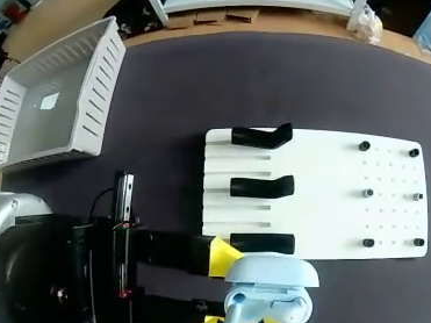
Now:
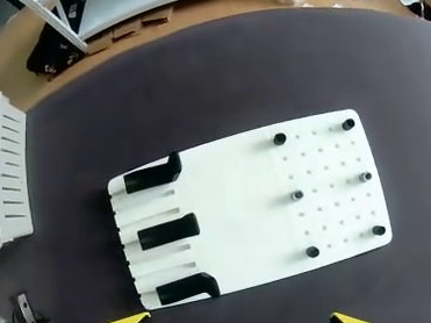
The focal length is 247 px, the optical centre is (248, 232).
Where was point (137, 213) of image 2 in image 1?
[228, 165]
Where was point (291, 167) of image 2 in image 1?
[367, 171]
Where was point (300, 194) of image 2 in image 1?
[370, 193]
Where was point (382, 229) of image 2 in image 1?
[422, 242]
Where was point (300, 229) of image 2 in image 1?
[363, 221]
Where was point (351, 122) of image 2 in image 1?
[416, 152]
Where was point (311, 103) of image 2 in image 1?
[390, 129]
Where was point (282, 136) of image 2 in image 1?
[367, 144]
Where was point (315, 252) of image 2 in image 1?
[370, 244]
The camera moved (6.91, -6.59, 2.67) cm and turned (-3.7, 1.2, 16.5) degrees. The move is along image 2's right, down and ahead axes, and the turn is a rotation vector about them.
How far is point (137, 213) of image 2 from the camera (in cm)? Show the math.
Match in image 1: (228, 165)
Lens distortion: too large to triangulate
Depth by eye ≈ 25.0 cm
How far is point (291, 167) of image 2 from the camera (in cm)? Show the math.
Match in image 1: (367, 171)
Lens distortion: too large to triangulate
Depth by eye ≈ 24.4 cm
